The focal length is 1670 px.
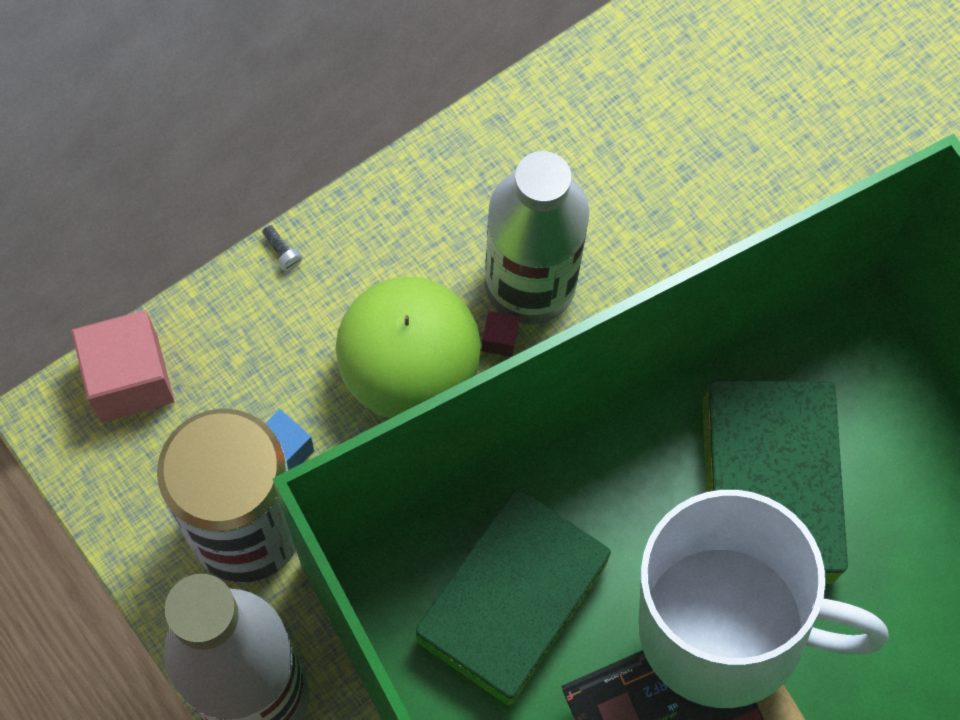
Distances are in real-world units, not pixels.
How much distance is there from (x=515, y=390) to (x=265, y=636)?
0.601 ft

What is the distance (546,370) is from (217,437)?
0.570 ft

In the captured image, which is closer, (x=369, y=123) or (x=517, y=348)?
(x=517, y=348)

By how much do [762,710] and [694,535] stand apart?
117 mm

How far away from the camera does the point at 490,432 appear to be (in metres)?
0.910

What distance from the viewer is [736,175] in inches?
41.79

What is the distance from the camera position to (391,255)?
103.7 centimetres

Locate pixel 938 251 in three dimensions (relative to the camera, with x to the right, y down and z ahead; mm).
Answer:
(260, -62, 947)

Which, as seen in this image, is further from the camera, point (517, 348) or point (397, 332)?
point (517, 348)

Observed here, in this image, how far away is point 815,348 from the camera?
101.7cm

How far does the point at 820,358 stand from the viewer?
1015 millimetres

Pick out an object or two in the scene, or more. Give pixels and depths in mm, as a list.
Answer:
- can [227,493]: 854 mm

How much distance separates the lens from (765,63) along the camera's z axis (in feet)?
3.580

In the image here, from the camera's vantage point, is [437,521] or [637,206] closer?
[437,521]

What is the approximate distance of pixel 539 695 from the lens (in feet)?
3.080

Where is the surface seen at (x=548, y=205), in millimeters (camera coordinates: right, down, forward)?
(37, -83, 899)

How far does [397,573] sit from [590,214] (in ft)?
0.851

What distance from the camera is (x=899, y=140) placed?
3.520 ft
